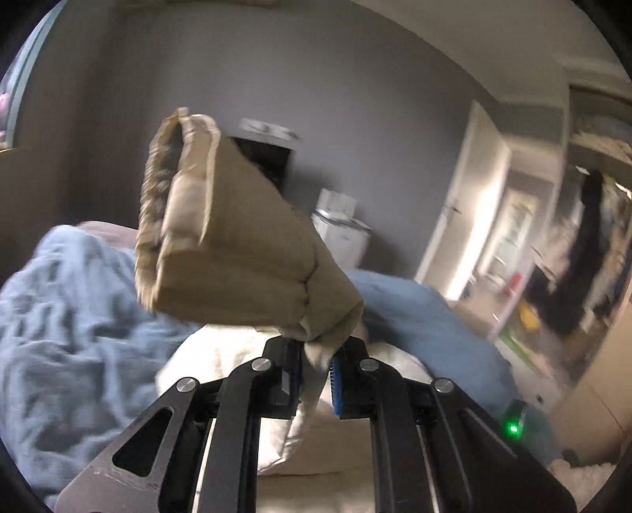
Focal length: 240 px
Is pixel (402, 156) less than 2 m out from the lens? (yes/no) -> Yes.
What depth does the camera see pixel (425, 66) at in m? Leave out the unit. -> 1.27
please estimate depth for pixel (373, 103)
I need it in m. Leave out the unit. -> 1.44
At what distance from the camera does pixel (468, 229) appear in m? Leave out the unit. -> 1.85
